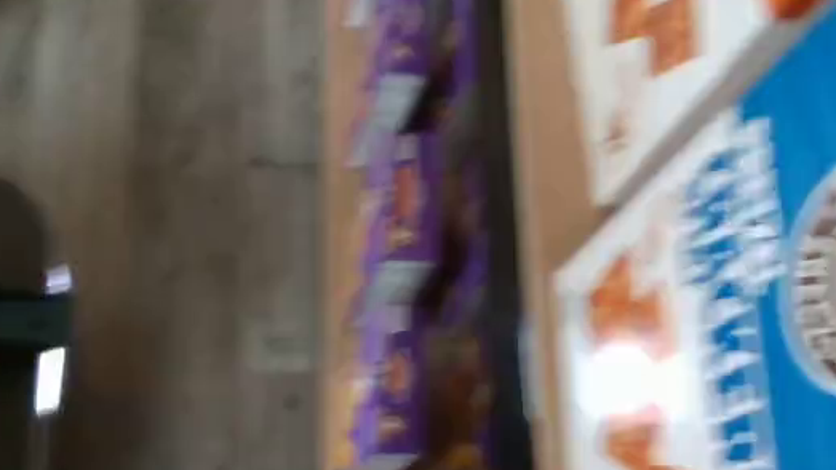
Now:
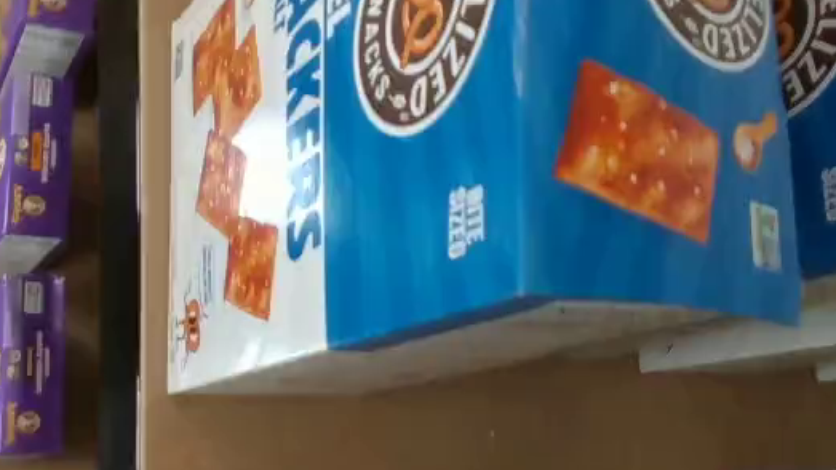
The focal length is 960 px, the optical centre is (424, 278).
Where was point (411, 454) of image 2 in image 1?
out of view
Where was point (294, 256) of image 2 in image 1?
out of view
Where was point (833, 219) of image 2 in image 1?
out of view
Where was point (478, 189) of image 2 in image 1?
out of view
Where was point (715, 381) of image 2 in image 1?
out of view
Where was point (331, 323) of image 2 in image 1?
out of view
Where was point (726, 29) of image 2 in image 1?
out of view
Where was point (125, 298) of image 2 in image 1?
out of view
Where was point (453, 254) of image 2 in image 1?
out of view
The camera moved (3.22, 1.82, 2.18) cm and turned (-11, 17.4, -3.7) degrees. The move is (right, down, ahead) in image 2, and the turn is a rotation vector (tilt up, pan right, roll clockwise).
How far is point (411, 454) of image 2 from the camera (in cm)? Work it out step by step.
In image 1: out of view, so can't triangulate
Estimated depth ≈ 38.9 cm
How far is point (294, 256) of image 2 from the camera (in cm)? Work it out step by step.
In image 1: out of view, so can't triangulate
Estimated depth ≈ 25.1 cm
